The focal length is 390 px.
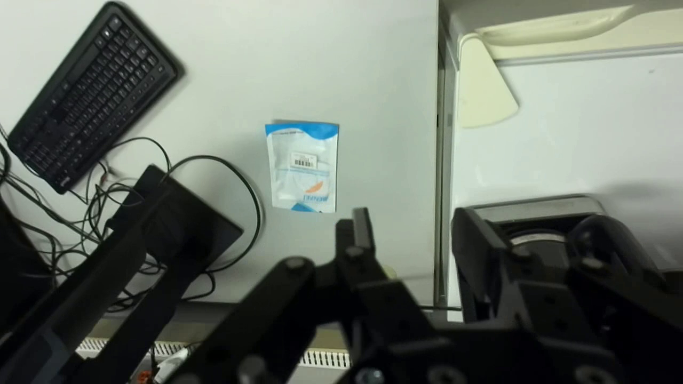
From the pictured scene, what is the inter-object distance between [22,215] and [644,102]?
4.328ft

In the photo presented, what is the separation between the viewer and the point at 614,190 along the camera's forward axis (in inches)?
21.96

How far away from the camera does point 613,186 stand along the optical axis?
556 mm

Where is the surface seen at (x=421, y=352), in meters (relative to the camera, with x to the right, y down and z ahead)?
(0.016, 0.032, 0.078)

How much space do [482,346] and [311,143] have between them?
2.250 feet

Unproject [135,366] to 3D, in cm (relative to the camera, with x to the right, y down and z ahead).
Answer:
(-38.6, 32.5, 73.5)

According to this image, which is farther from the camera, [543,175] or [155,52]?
[155,52]

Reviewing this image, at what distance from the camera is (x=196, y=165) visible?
2.742ft

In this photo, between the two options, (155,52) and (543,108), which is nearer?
(543,108)

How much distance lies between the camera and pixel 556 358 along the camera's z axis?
3.01 inches

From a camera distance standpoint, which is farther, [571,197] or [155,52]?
[155,52]

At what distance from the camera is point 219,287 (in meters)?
1.03

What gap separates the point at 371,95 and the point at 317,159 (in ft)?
0.56

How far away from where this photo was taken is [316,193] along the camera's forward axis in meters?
0.82

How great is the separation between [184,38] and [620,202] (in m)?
0.74

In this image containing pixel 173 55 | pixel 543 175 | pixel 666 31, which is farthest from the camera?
pixel 173 55

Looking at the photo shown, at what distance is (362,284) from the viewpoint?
0.11m

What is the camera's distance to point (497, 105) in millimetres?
507

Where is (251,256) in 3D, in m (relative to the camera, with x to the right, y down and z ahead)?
(-0.219, 0.152, 0.953)

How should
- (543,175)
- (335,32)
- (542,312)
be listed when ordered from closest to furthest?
(542,312)
(543,175)
(335,32)

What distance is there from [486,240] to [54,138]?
3.167 ft

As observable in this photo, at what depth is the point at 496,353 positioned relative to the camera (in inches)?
3.50

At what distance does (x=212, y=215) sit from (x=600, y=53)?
0.77m
